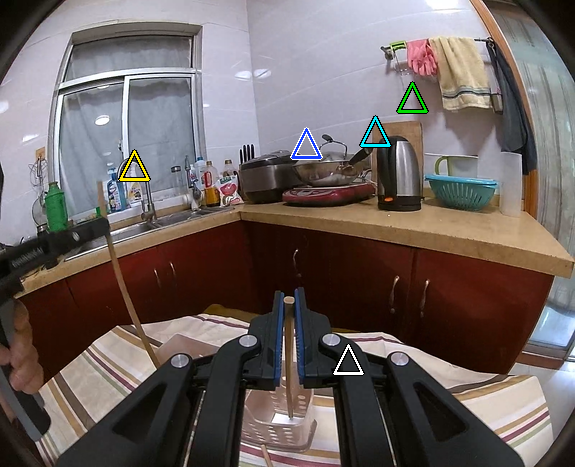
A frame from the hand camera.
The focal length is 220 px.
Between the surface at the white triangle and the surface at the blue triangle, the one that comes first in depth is the surface at the white triangle.
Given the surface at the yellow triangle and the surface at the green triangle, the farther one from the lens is the surface at the yellow triangle.
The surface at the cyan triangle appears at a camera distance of 92.3cm.
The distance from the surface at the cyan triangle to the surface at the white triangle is 111.7cm.
